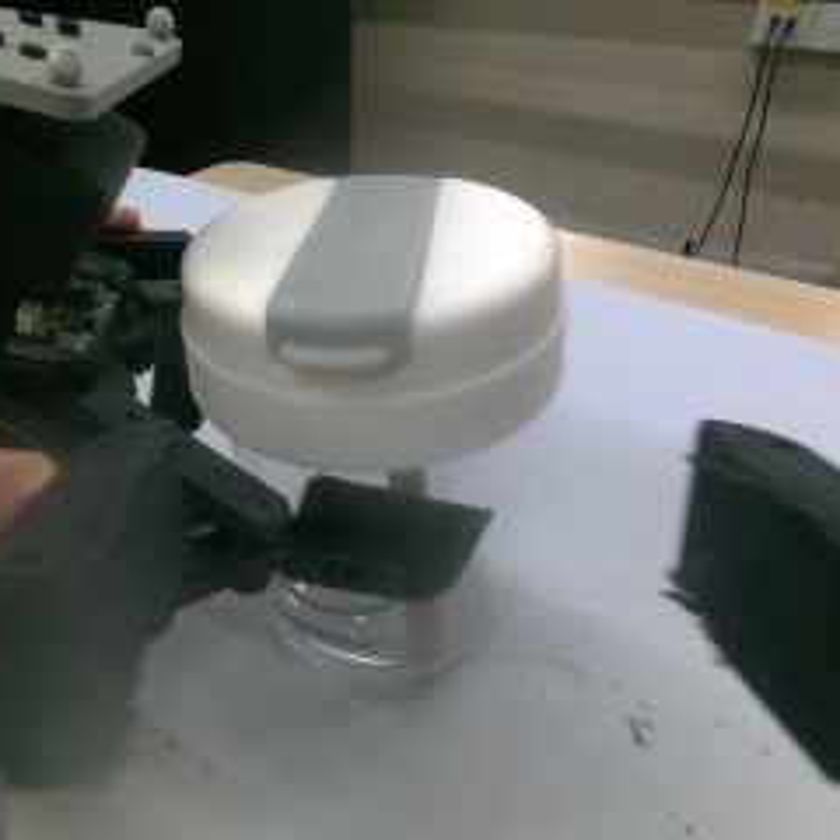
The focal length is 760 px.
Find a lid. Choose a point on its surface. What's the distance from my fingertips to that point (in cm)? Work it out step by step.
Where the fingertips would meet: at (423, 463), depth ≈ 11.2 cm
Lid: at (376, 309), depth ≈ 12.8 cm
Forward = object depth - fingertip depth = 12.8 - 11.2 = 1.6 cm
Right of the fingertips ≈ -0.7 cm
Down from the fingertips ≈ -2.5 cm
Distance = sqrt(forward^2 + right^2 + down^2) = sqrt(1.6^2 + (-0.7)^2 + (-2.5)^2) = 3.0 cm
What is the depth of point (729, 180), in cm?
134.0
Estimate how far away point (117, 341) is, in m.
0.168
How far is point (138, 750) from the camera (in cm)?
19.1
